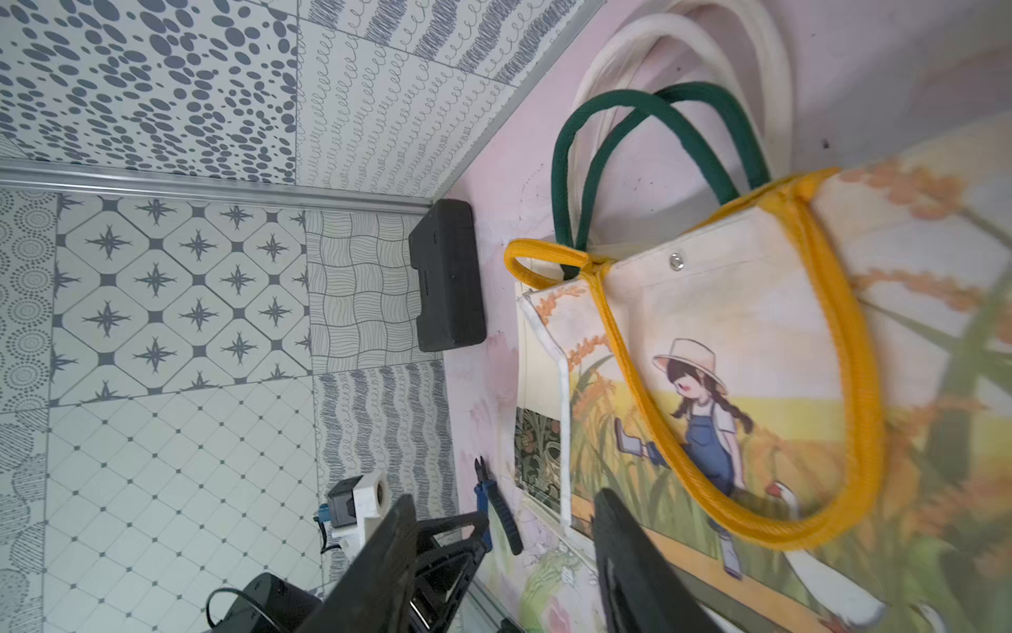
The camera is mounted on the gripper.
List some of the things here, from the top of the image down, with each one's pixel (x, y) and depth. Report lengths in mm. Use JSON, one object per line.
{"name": "black plastic case", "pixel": [443, 247], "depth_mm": 574}
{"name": "yellow handled tote bag", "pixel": [801, 395], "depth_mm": 182}
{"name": "white handled tote bag", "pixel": [539, 405], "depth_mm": 420}

